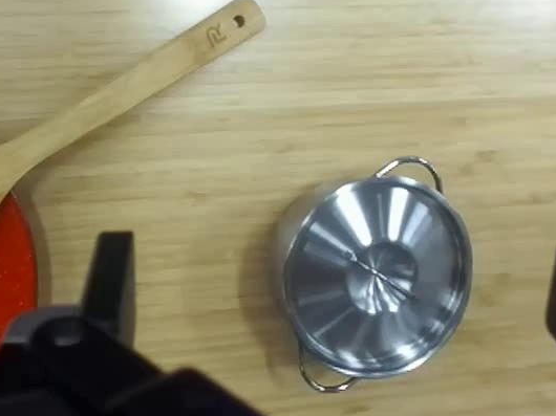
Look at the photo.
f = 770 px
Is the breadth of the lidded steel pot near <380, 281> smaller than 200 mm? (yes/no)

Yes

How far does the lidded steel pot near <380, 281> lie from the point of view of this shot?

45.4 cm from the camera.

